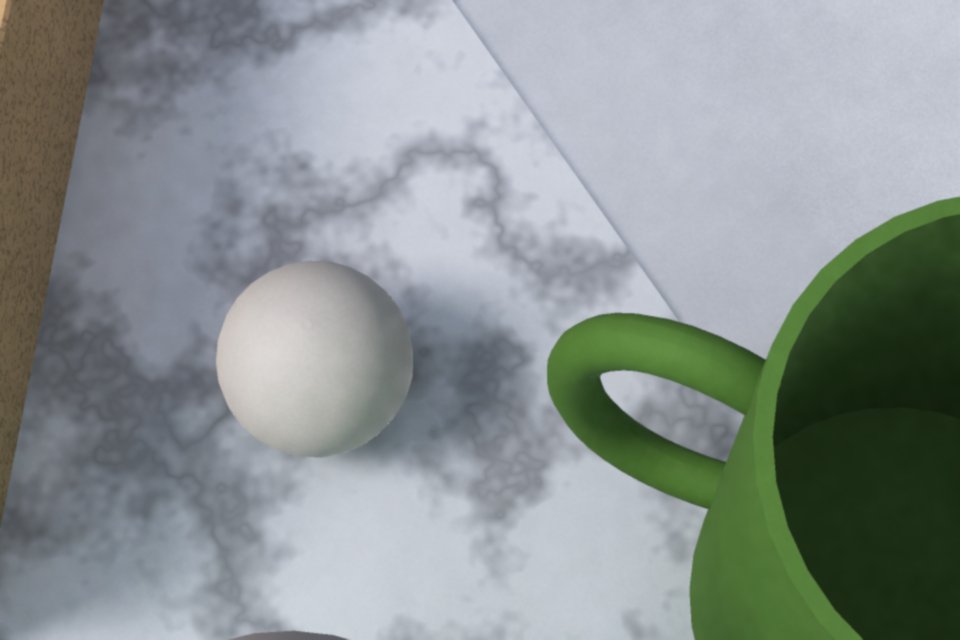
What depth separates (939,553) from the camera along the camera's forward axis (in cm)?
39.7

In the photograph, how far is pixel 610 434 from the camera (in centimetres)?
37.1

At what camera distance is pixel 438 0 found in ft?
1.470

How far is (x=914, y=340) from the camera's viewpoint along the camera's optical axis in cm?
36.8

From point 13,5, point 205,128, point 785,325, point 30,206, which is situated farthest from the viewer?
point 205,128

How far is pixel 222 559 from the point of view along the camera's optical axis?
403 millimetres

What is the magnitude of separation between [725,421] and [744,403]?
9.4 cm

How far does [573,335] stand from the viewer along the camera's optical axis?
0.334 m

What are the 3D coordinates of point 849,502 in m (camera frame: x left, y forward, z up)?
(-0.077, 0.401, -0.038)

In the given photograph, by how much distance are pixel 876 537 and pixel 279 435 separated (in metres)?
0.124

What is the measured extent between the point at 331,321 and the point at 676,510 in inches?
3.35

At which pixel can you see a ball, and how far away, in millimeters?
(314, 359), 376 millimeters

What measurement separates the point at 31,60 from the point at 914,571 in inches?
8.22

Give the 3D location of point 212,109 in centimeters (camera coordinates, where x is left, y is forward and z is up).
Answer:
(6.1, 43.9, 4.8)

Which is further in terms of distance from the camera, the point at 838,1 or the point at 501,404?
the point at 838,1

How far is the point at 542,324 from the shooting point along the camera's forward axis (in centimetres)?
42.0

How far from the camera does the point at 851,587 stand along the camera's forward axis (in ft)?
1.296

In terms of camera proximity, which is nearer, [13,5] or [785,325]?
[785,325]
